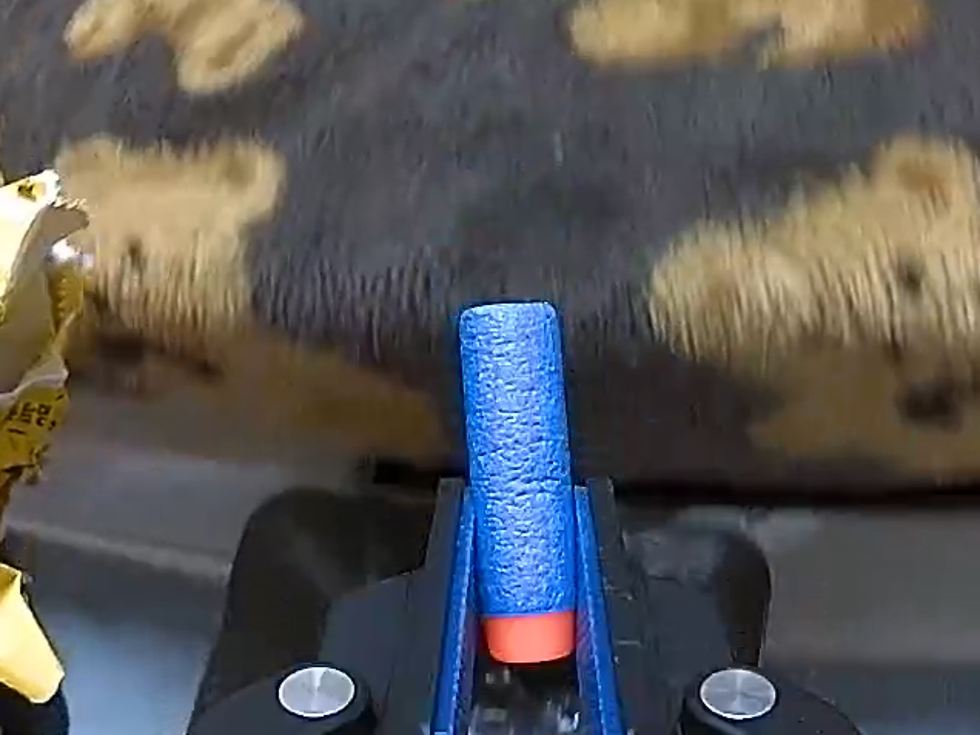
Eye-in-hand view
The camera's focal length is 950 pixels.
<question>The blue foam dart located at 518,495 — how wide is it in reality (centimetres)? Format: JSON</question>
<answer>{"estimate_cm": 1.2}</answer>
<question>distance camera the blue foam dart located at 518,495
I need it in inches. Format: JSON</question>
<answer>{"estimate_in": 4.3}</answer>
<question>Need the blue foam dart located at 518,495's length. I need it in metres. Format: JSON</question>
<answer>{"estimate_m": 0.044}</answer>
